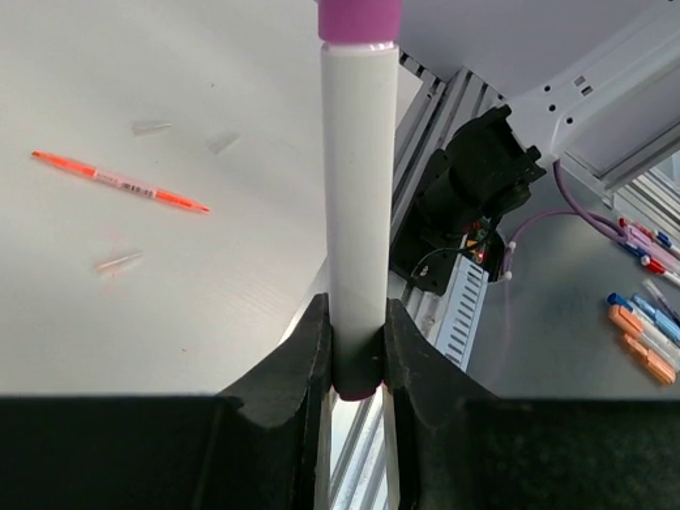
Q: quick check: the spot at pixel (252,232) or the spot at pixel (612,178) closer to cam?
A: spot at pixel (252,232)
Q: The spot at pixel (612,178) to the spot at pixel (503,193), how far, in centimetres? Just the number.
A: 42.1
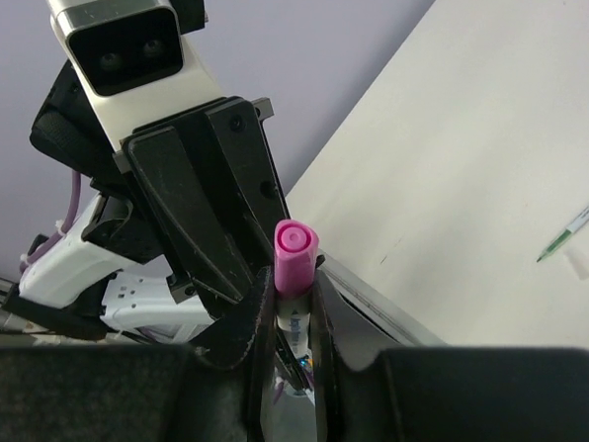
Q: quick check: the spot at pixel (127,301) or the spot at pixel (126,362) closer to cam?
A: spot at pixel (126,362)
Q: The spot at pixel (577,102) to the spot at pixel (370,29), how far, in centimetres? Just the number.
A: 42.0
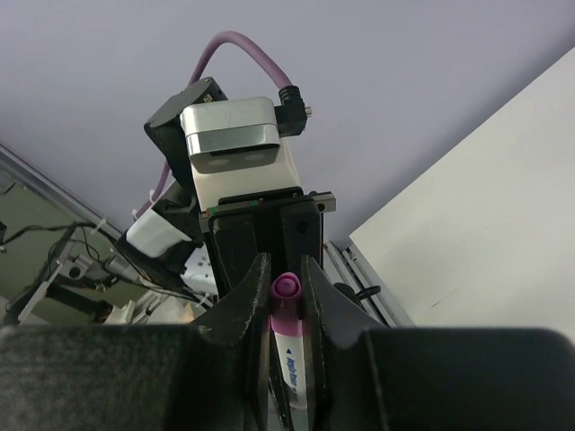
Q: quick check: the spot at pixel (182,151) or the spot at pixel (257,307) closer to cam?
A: spot at pixel (257,307)
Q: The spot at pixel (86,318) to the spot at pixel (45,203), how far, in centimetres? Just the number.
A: 77.4
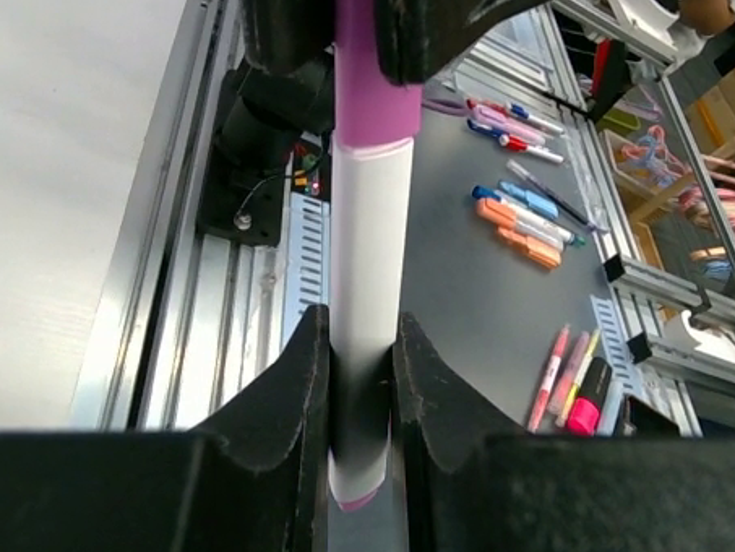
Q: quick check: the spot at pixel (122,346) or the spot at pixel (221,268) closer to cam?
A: spot at pixel (122,346)
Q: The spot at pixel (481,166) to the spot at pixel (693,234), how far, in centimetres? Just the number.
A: 184.0
